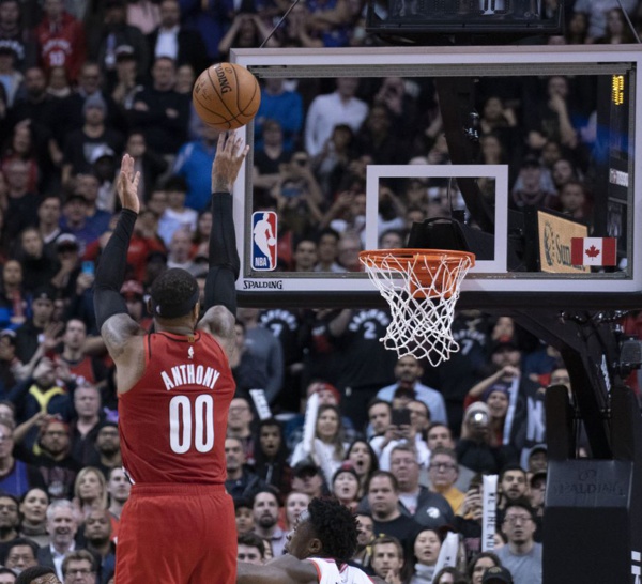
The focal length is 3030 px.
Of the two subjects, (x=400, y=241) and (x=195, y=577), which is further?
(x=400, y=241)

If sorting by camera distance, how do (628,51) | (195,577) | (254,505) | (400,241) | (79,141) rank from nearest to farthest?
(195,577) → (628,51) → (254,505) → (400,241) → (79,141)

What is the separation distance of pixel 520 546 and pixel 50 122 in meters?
12.2

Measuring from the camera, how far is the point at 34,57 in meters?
33.2

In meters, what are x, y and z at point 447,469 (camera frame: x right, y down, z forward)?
(0.91, 1.28, 21.83)

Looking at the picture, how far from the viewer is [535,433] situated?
2325 centimetres

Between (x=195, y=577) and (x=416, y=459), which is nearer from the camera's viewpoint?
(x=195, y=577)

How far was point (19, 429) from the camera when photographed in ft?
78.3

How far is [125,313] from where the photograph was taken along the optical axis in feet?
39.8

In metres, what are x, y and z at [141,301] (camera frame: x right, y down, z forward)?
(-1.56, 0.08, 26.28)

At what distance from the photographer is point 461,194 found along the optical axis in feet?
52.5

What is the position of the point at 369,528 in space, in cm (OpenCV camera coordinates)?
(33, 160, 2050)

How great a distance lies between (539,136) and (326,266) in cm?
395

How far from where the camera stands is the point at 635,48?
14.8 metres

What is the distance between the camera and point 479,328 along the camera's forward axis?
25.3 metres

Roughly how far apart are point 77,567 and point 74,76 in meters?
14.2

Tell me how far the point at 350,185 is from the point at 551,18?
13.5 m

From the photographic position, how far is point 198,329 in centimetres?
1237

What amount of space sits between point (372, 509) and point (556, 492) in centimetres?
473

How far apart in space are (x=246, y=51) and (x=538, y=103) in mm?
14648

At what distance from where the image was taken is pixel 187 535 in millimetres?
11797

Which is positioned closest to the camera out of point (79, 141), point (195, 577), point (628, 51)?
point (195, 577)

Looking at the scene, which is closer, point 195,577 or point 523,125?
point 195,577
